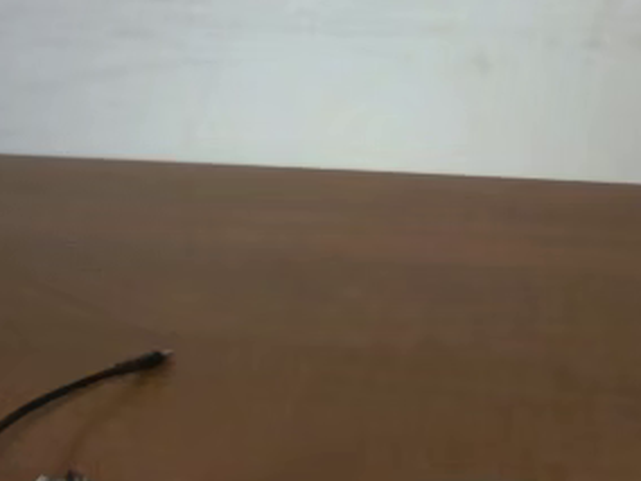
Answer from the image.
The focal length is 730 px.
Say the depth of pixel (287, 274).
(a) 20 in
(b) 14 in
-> (a)
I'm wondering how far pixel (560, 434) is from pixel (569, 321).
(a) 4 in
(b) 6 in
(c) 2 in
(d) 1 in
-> (a)
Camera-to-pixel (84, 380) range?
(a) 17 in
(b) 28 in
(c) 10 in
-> (a)
